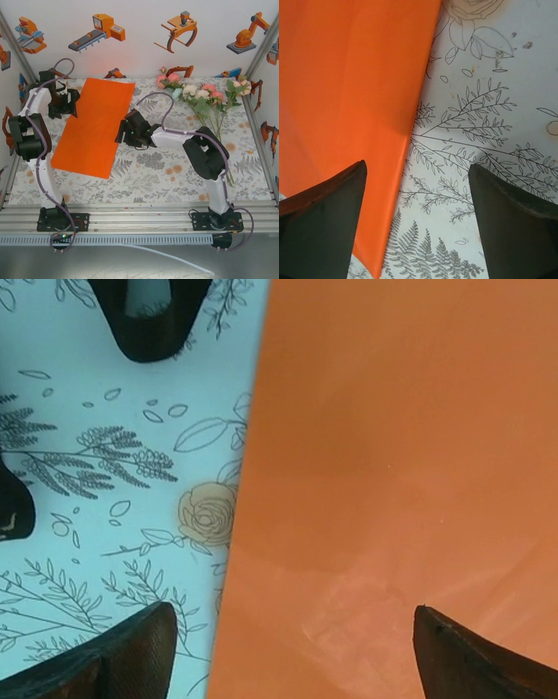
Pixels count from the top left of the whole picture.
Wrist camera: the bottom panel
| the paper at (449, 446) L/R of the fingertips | Right. |
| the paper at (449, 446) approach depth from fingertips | 6 centimeters. |
